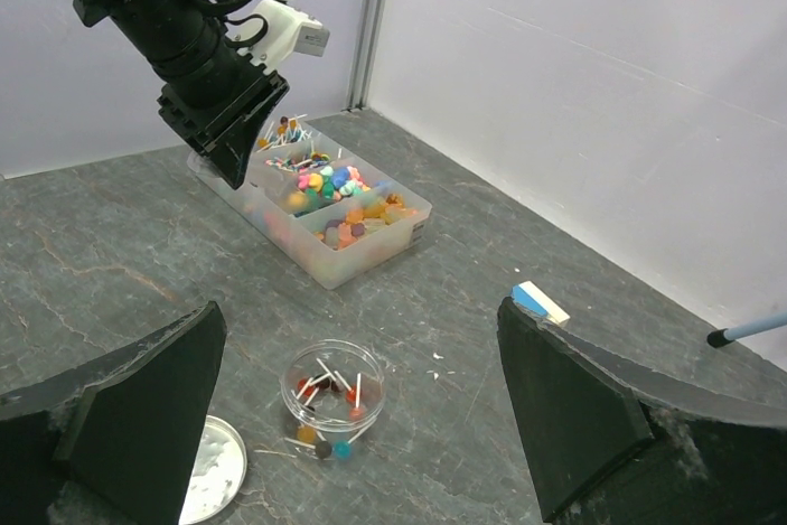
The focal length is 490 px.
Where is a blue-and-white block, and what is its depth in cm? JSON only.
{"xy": [536, 296], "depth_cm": 54.4}
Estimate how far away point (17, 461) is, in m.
0.06
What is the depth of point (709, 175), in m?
0.59
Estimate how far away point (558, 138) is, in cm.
72.0
